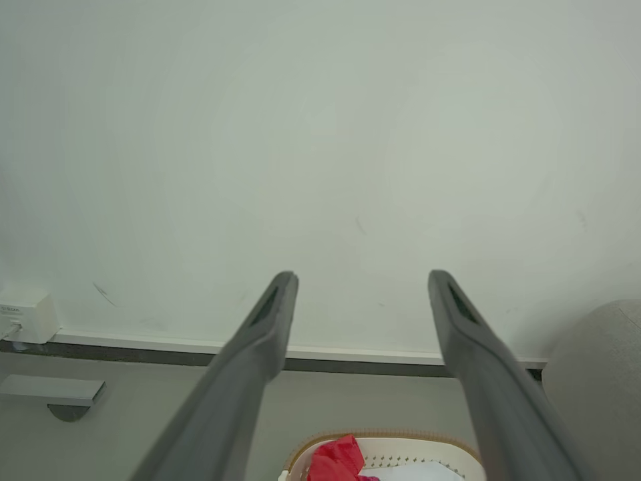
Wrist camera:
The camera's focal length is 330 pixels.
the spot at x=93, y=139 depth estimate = 54.1 centimetres
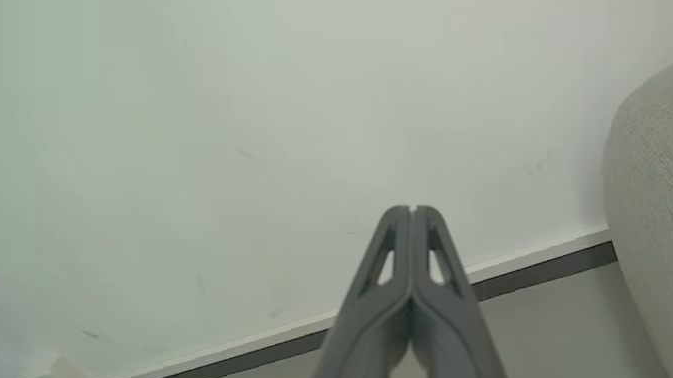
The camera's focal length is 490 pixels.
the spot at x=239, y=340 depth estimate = 89.3 centimetres
